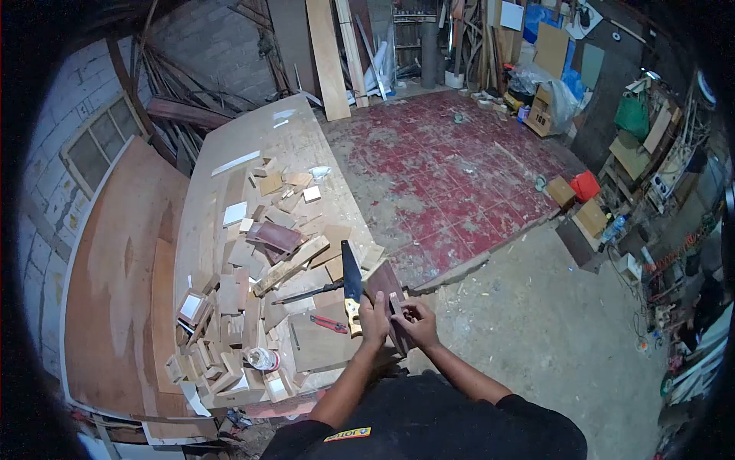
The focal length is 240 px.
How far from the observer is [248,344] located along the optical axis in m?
0.735

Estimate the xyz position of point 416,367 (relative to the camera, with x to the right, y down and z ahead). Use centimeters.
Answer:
(23.5, 84.8, 136.5)

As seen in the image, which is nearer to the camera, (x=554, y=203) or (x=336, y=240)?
(x=336, y=240)

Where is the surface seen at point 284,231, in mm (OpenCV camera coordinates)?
(-412, -26, 957)

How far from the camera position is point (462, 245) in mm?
1644

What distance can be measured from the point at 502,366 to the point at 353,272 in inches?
49.60

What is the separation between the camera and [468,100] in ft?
9.159

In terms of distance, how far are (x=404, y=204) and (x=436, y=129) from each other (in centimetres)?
118.3

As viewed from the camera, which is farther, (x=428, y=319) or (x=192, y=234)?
(x=192, y=234)

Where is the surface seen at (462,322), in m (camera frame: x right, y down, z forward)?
(0.566, 0.581, 1.484)

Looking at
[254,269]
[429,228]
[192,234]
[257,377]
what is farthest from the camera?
[429,228]

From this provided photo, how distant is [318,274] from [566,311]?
1948 mm

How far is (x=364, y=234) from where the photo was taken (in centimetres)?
103.7

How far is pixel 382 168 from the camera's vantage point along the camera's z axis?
2.167 meters

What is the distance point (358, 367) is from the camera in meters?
0.442

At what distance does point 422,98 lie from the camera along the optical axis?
289.7 cm

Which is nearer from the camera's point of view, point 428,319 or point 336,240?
point 428,319

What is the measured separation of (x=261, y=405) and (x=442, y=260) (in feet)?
4.594

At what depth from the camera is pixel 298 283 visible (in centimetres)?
92.6

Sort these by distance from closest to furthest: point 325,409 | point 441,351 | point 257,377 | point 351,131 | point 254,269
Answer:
point 325,409, point 441,351, point 257,377, point 254,269, point 351,131

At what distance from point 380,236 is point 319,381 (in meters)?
1.184

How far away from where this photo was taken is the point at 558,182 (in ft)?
6.325

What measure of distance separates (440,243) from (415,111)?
76.74 inches
